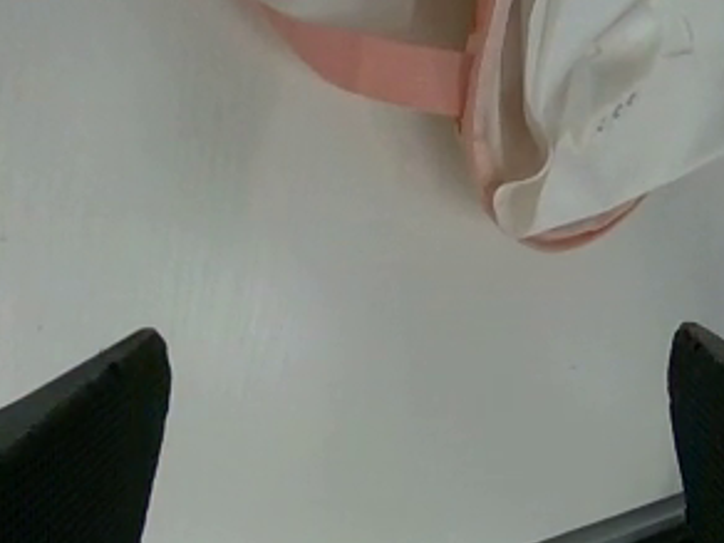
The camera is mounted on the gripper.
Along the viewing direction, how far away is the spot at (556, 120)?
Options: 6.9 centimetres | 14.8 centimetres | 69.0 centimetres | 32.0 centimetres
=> 32.0 centimetres
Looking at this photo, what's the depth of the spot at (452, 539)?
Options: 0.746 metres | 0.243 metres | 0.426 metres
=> 0.426 metres
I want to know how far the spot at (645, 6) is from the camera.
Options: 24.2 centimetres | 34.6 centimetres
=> 34.6 centimetres
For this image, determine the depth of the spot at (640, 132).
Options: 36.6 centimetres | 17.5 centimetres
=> 36.6 centimetres
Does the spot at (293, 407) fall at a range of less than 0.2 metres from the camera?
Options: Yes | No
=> No
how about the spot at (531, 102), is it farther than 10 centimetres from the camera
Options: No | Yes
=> Yes
